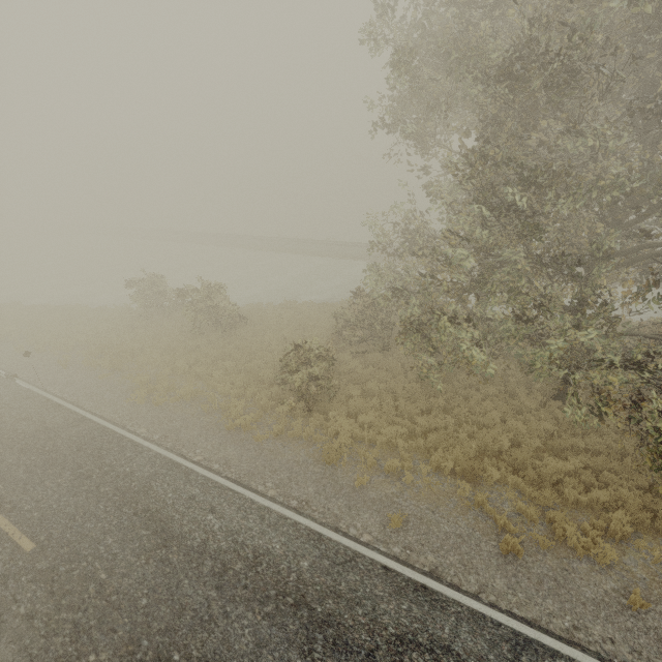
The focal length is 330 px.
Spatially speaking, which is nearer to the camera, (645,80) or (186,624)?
(186,624)

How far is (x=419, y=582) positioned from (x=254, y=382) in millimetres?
9384

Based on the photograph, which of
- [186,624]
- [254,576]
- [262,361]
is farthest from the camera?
[262,361]

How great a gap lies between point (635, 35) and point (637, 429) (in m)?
9.19

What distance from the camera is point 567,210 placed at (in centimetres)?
962

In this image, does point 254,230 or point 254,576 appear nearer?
point 254,576

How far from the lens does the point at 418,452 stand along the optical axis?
10930 mm

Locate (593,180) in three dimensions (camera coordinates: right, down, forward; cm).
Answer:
(729, -418, 920)

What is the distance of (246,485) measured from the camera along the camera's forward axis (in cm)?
982

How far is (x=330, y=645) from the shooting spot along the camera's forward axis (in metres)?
6.25

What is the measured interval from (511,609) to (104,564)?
9.05m

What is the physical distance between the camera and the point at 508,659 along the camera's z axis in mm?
6035

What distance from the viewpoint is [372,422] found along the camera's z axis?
1200 cm

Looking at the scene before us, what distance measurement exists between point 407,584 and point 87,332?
21.4 m

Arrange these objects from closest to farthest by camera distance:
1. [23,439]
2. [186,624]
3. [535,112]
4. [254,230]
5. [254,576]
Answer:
[186,624]
[254,576]
[535,112]
[23,439]
[254,230]

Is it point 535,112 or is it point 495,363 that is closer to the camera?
point 535,112

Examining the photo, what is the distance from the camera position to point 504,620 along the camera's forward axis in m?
6.59

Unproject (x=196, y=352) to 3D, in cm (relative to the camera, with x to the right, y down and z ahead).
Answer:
(-676, 106, 1658)

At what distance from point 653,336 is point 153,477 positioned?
623 inches

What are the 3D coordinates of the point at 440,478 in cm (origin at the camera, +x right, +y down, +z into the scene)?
(325, 439, 987)

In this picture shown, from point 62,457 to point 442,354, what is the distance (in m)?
13.4

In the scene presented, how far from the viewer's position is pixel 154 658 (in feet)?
20.2
